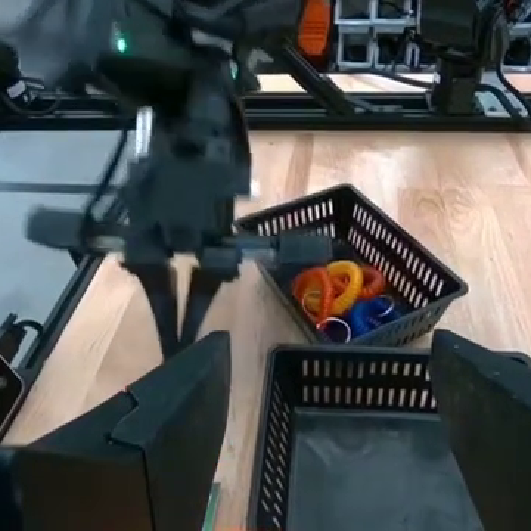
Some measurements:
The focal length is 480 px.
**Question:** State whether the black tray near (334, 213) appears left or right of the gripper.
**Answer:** Right for the black tray near (334, 213).

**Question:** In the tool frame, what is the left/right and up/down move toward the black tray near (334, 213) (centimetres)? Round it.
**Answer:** It's 4 centimetres to the right and 5 centimetres down in the gripper's frame.

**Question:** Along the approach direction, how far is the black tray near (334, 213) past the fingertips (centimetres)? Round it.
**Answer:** Looks like 33 centimetres.

